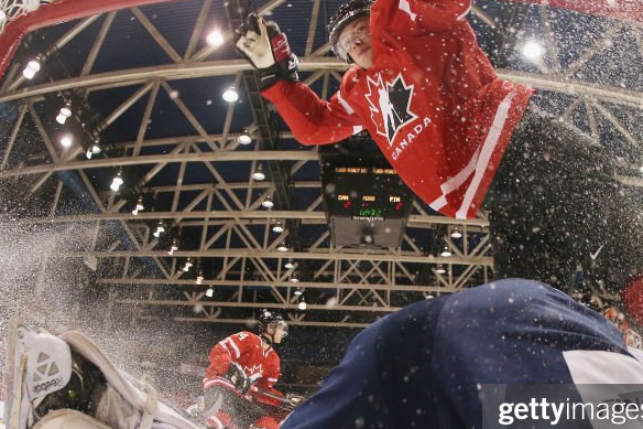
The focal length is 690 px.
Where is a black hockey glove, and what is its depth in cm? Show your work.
Pixel: (266, 51)
Opposite edges: (243, 19), (287, 79)
Size in the image = √((287 − 243)² + (79 − 19)²) = 74 px
True size ≈ 23.5 cm
Distance from the camera = focal length × true size / size in the image = 690 × 23.5 / 74 = 219.1 cm
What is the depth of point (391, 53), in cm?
188.8
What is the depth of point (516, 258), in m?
1.721
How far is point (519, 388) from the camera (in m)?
1.025
